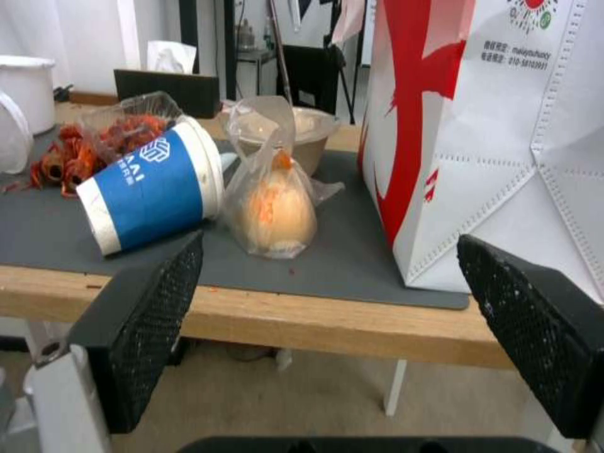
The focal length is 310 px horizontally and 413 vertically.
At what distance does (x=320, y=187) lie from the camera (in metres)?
0.36

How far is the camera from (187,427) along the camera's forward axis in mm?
1041

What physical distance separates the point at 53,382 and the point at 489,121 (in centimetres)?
28.6

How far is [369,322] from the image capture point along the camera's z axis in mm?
267

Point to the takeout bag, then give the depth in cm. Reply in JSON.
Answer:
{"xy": [491, 139], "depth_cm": 25.0}

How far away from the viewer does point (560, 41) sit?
9.04 inches

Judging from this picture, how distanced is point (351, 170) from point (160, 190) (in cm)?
34.9

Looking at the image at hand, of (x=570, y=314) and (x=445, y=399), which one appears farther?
(x=445, y=399)

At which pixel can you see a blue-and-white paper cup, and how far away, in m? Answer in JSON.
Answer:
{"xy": [154, 186], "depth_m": 0.312}

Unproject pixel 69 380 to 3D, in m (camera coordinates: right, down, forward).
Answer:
(-0.050, 0.025, 0.065)

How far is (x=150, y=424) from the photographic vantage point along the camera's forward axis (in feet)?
3.42

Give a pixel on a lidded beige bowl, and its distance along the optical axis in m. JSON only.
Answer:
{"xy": [309, 139], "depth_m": 0.410}

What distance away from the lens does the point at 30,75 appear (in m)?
0.53

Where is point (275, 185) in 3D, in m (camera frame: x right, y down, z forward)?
(-0.029, -0.031, 0.317)

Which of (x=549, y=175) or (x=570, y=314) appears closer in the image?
(x=570, y=314)

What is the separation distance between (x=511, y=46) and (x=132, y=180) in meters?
0.34

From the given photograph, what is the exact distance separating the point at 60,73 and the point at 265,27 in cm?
203.2

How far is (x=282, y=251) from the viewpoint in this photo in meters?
0.32

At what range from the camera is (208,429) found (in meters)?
1.04

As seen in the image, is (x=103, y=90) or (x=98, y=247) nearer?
(x=98, y=247)
